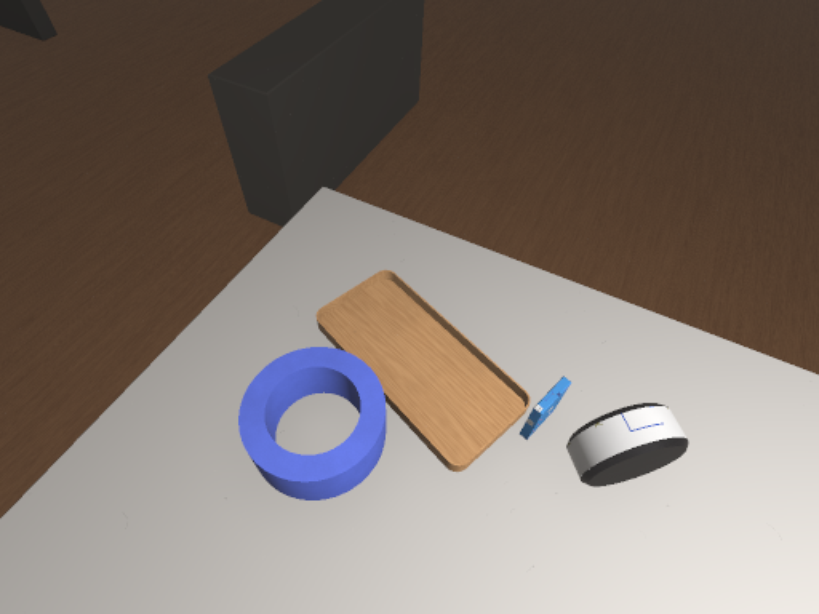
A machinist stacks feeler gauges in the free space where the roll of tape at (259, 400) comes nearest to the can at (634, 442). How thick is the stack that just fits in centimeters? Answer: 14.7
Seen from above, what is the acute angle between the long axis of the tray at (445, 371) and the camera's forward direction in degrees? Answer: 44
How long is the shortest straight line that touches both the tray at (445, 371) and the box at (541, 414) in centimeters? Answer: 0.8
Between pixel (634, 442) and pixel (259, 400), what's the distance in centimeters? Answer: 28.4
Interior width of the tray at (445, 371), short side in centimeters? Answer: 9.5
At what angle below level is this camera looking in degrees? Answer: 53
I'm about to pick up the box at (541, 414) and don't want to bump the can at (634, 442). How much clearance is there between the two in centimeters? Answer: 2.6
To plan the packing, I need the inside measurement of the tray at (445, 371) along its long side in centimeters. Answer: 20.3
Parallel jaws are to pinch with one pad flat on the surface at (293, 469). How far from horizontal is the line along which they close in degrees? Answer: 90
